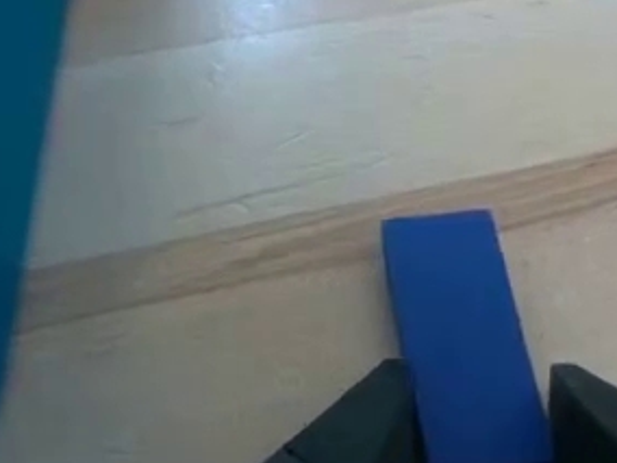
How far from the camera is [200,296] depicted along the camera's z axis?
12.0 cm

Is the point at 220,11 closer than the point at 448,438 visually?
No

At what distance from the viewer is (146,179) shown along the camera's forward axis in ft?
0.43

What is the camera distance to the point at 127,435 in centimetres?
11.0

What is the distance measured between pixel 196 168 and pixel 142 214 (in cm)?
1.3

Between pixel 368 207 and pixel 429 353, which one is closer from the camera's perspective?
pixel 429 353

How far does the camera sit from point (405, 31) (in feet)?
0.48

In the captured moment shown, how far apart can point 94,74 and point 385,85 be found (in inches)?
2.21

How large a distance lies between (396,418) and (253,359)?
0.04 m

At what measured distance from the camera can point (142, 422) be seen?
0.364 feet

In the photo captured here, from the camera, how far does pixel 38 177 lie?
0.13 m

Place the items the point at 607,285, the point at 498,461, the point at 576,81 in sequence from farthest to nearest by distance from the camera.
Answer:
the point at 576,81
the point at 607,285
the point at 498,461

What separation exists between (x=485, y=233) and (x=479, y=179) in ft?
0.05

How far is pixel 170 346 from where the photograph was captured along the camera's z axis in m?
0.12

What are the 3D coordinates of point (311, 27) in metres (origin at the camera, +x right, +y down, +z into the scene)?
(0.001, -0.042, 0.148)

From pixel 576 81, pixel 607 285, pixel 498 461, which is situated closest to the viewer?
pixel 498 461

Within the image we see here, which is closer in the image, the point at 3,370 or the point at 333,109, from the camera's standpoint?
the point at 3,370

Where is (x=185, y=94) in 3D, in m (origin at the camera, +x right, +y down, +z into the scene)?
(-0.023, -0.026, 0.141)

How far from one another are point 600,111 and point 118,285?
95mm

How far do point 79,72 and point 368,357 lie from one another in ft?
0.26

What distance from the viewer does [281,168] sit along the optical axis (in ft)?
0.43

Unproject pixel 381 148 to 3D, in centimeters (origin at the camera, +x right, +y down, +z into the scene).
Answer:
(1.4, -1.5, 13.2)

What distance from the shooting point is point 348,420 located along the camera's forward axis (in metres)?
0.08
